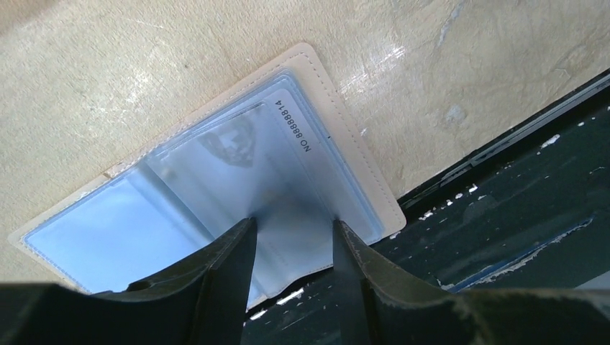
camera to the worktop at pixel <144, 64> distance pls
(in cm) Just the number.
11.8
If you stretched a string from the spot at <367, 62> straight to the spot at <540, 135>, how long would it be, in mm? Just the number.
98
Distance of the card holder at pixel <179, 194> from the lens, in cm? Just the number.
14.0
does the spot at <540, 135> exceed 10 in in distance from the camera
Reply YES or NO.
NO
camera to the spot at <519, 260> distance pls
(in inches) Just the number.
7.1
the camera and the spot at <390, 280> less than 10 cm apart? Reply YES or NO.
YES
